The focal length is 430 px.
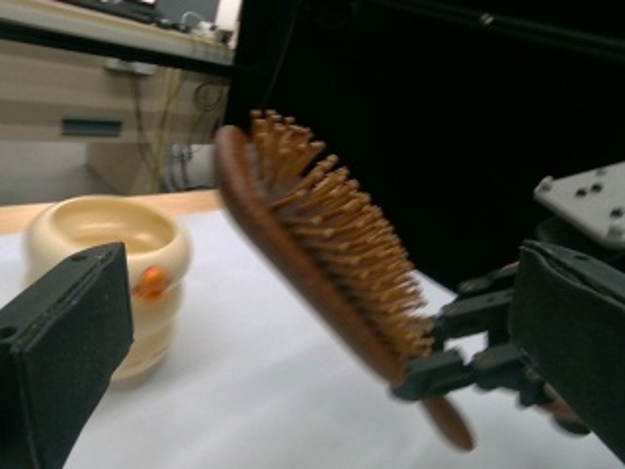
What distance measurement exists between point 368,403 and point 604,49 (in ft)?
3.47

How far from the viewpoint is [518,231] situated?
1.22 m

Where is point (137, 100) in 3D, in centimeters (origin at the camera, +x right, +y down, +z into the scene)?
(-63.7, -48.7, 148.5)

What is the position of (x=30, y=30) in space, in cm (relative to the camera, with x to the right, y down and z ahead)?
(-63.2, -45.8, 88.7)

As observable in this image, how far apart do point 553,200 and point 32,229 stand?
0.952 ft

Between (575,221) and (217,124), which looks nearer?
(575,221)

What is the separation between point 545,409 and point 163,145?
167.1 centimetres

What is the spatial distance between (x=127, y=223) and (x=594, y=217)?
27.9cm

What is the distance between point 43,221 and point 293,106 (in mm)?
1389

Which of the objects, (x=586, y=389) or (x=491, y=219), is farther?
(x=491, y=219)

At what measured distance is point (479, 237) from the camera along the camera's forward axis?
128.6 centimetres

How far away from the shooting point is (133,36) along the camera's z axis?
1.34m

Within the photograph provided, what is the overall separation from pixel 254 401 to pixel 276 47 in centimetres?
132.7

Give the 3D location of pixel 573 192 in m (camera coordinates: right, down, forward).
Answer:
(0.129, -0.021, 0.223)

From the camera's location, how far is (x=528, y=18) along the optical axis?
1.10m

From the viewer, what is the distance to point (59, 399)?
0.208 ft

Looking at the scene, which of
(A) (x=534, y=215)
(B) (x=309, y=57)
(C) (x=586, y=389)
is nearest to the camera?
(C) (x=586, y=389)

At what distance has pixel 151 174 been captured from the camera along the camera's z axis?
169.6 centimetres

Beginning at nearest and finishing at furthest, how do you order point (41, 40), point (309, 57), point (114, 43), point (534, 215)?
point (41, 40) → point (114, 43) → point (534, 215) → point (309, 57)

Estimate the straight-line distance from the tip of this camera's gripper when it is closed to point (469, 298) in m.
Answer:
0.18

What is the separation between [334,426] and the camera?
0.31 meters

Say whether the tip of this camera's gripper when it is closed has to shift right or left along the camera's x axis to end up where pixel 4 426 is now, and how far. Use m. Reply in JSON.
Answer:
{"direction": "left", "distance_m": 0.043}

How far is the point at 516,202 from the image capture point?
1210mm

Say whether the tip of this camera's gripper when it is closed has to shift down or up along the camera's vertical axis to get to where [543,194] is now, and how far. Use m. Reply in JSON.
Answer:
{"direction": "up", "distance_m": 0.028}

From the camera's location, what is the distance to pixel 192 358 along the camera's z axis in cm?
32.0

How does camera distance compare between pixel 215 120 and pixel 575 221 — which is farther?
pixel 215 120

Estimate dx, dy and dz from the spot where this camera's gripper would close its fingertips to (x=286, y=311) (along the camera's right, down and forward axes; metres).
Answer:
(-0.026, 0.068, 0.301)
